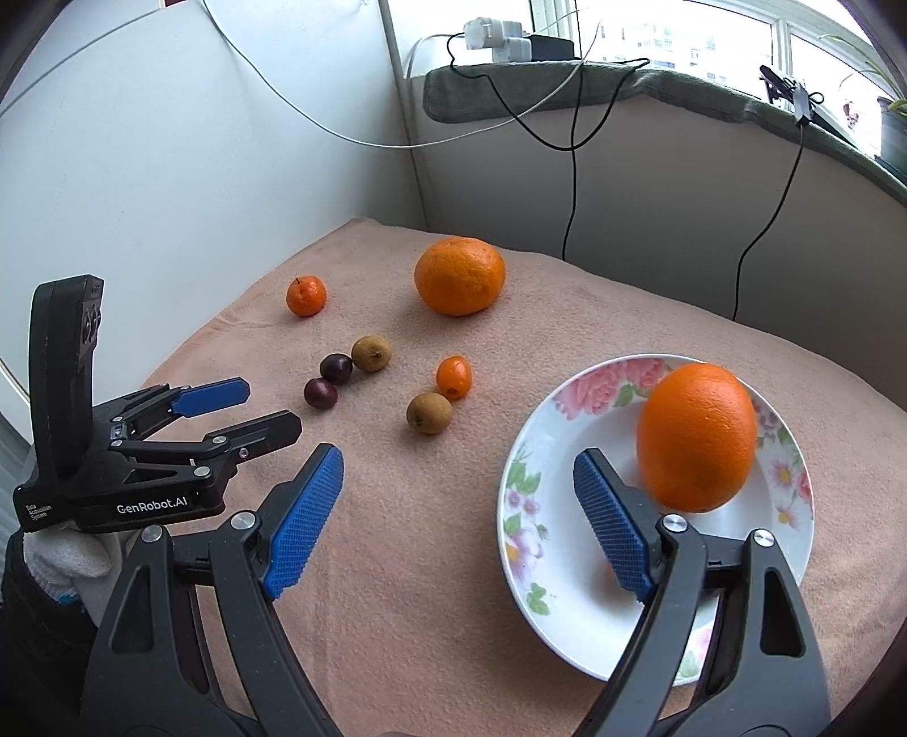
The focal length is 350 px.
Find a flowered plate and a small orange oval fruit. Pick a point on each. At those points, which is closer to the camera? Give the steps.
Flowered plate: pixel (562, 581), depth: about 12.4 cm
Small orange oval fruit: pixel (454, 372), depth: about 21.7 cm
Compare the depths: 12.4 < 21.7
Answer: flowered plate
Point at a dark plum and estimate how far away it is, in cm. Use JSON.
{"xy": [335, 367], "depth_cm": 23.9}
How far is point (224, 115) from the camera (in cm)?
23.9
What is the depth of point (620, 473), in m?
0.167
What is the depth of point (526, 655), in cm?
11.3
